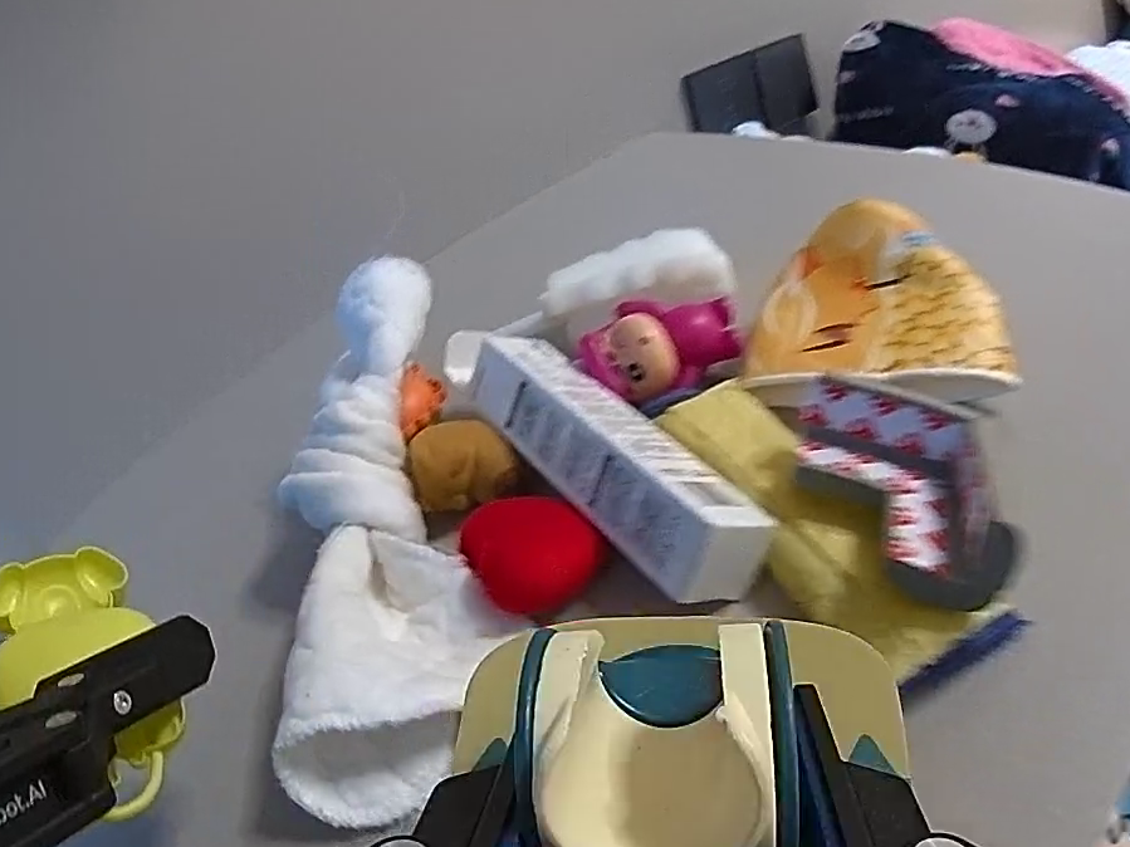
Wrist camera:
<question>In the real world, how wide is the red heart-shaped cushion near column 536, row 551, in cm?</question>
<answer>3.8 cm</answer>
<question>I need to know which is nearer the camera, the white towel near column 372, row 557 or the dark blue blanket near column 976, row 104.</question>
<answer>the white towel</answer>
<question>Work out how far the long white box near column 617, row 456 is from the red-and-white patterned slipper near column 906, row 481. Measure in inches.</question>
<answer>3.4 in</answer>
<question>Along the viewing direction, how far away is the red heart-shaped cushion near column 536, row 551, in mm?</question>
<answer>225 mm</answer>
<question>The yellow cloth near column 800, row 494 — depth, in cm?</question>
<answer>22.8 cm</answer>
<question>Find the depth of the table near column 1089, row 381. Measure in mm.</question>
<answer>261 mm</answer>
